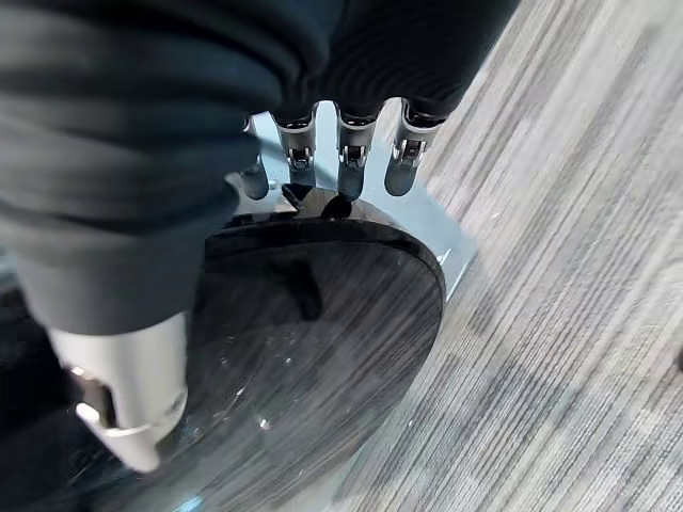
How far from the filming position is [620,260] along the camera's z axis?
0.459 m

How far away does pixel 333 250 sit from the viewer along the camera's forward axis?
0.159 metres

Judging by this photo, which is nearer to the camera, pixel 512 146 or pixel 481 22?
pixel 481 22

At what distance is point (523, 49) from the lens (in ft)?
1.893

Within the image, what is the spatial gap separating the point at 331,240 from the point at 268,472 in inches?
8.89

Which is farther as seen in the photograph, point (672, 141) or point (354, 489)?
point (354, 489)

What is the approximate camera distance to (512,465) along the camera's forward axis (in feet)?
1.670

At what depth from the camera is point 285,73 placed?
0.204ft

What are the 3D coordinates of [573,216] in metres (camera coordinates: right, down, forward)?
(0.368, -0.083, 0.501)

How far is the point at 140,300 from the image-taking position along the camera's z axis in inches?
2.31

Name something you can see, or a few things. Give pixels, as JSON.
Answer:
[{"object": "dark glass door", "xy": [308, 330]}]

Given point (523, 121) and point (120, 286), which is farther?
point (523, 121)

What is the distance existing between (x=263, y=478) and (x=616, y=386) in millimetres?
468

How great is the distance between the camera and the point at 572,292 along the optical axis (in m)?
0.489

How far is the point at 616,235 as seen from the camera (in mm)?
465

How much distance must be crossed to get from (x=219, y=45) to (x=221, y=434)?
222mm

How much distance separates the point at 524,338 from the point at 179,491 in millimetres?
502

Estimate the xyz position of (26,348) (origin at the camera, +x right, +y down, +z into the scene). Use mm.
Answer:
(-109, 28, 122)
